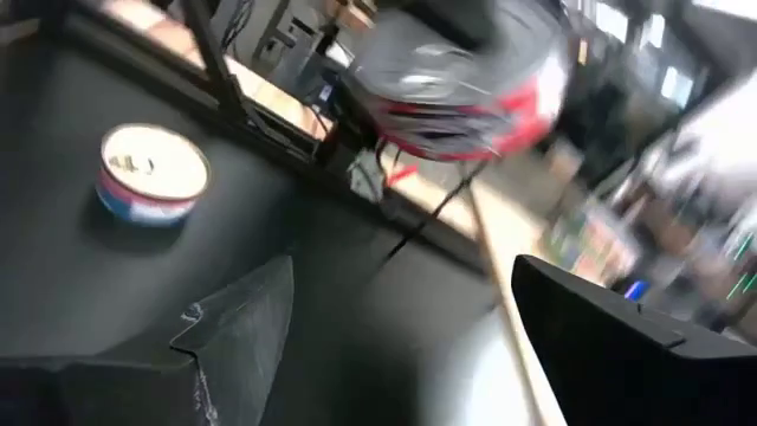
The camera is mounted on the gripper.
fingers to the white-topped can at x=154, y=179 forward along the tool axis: 21 cm
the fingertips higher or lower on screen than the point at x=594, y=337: higher
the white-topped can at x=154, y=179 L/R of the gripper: left
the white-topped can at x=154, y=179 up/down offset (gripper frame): down 3 cm
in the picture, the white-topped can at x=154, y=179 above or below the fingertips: above
